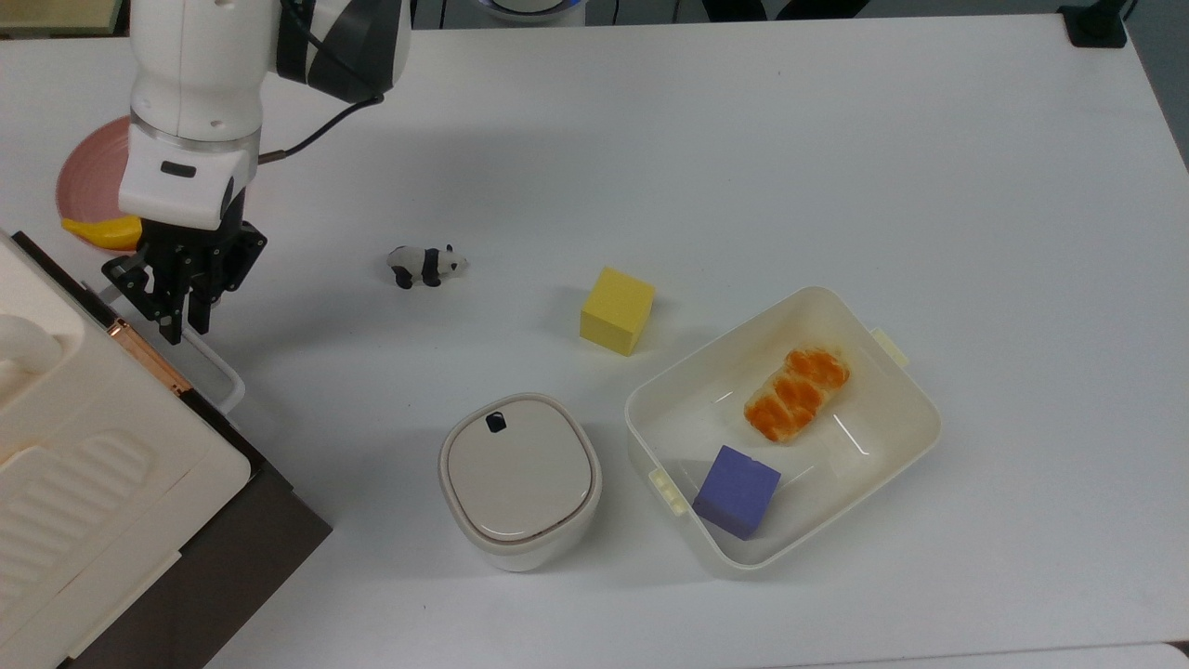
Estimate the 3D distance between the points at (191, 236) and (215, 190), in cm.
7.8
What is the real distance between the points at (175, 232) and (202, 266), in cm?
6.8
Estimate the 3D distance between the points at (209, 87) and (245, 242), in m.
0.20
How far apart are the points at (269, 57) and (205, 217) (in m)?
0.12
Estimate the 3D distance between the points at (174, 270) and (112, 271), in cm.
4.4
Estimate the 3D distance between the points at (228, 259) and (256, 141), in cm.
16.8
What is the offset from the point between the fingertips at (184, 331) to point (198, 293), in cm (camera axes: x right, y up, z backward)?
2.1, 3.3, 1.7
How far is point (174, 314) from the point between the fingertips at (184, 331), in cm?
4.7
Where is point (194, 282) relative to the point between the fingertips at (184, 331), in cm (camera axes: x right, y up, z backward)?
1.8, 4.3, 1.9
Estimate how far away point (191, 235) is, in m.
0.63
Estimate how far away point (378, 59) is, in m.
0.62
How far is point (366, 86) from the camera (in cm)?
63.8
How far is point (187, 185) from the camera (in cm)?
56.4
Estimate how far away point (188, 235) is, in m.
0.63
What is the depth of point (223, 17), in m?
0.52
